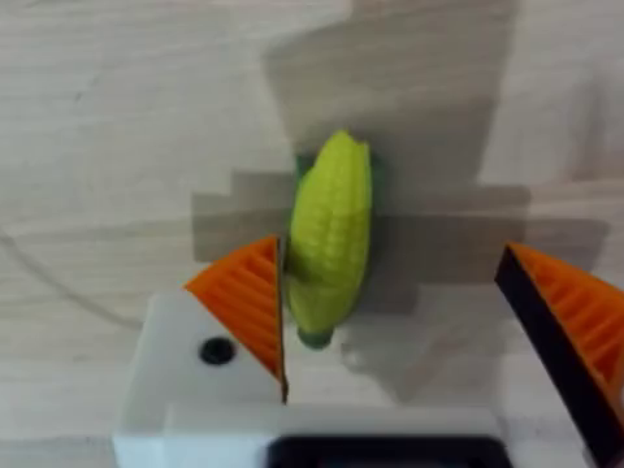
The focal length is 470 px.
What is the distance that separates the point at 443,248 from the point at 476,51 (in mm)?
83

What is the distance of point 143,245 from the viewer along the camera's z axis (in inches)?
8.60

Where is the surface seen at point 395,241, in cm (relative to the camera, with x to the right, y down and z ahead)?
(3.7, 0.3, 21.7)

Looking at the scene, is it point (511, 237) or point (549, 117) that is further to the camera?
point (511, 237)

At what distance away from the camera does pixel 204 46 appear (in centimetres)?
17.9

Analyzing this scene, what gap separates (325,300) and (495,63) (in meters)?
0.114

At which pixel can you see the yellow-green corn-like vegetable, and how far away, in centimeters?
[329, 234], 18.2 centimeters

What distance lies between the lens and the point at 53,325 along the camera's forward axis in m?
0.241

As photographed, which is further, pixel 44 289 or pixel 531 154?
pixel 44 289

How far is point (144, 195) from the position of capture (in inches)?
8.14

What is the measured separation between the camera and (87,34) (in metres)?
0.177

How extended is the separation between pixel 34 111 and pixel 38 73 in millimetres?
16

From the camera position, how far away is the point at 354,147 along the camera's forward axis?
0.586ft

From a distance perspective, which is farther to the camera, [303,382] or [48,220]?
[303,382]

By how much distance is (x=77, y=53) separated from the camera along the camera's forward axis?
7.07 inches

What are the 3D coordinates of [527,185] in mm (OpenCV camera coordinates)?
(89, -20, 205)

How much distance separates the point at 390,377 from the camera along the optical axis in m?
0.255

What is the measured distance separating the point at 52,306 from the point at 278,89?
0.161 meters
